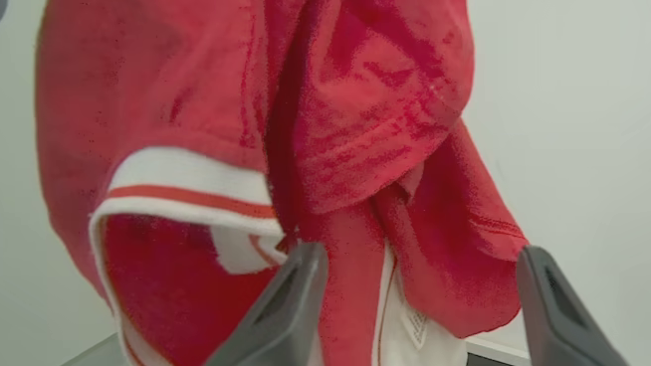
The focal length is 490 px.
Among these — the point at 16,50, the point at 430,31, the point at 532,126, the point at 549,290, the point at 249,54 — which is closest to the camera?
the point at 549,290

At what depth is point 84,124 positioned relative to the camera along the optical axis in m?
0.146

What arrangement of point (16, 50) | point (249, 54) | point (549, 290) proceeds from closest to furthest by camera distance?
point (549, 290) < point (249, 54) < point (16, 50)

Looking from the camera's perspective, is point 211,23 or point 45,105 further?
point 45,105

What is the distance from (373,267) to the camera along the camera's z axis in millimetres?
159

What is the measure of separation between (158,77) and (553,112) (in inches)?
21.41

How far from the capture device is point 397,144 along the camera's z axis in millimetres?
140

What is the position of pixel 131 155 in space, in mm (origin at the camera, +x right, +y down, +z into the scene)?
(-45, -6, 127)

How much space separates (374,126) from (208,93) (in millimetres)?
45

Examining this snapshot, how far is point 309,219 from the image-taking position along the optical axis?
14.8cm

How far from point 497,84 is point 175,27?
0.546 metres

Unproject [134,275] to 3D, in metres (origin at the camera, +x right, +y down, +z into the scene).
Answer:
(-0.050, 0.025, 0.139)

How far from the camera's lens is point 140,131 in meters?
0.129

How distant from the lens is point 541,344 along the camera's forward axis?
0.081 meters

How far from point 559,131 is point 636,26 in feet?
0.473

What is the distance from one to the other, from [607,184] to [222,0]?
564mm

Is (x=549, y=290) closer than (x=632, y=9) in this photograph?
Yes

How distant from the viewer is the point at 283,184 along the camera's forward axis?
0.144 metres

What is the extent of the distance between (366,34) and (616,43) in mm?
487

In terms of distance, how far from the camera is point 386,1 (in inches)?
5.68

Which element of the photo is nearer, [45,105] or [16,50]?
[45,105]

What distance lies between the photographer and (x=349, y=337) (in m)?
0.150

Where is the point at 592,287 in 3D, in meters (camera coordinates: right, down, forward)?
(0.359, 0.141, 0.594)
